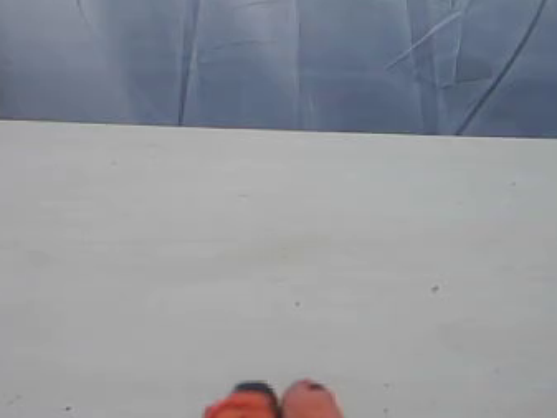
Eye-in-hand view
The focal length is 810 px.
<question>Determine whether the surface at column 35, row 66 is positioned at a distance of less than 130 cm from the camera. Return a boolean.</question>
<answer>true</answer>
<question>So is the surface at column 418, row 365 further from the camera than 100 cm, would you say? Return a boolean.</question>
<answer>false</answer>
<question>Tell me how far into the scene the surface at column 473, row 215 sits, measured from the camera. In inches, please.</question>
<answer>about 22.4 in</answer>
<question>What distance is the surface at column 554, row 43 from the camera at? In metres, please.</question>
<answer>about 0.786 m</answer>
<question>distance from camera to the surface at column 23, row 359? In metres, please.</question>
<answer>about 0.430 m</answer>
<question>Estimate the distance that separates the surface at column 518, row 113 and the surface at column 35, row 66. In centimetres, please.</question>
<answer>about 48.3 cm</answer>
